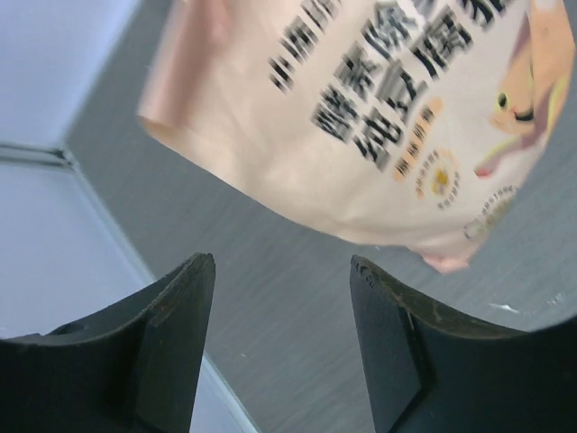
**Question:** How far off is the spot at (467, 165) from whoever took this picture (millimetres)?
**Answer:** 227

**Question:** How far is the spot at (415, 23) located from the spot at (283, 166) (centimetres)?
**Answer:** 9.9

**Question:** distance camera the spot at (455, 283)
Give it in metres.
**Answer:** 0.334

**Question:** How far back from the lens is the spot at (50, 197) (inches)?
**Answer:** 22.9

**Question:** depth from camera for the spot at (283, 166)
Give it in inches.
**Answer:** 7.1

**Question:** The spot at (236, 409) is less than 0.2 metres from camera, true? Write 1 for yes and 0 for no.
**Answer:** 0

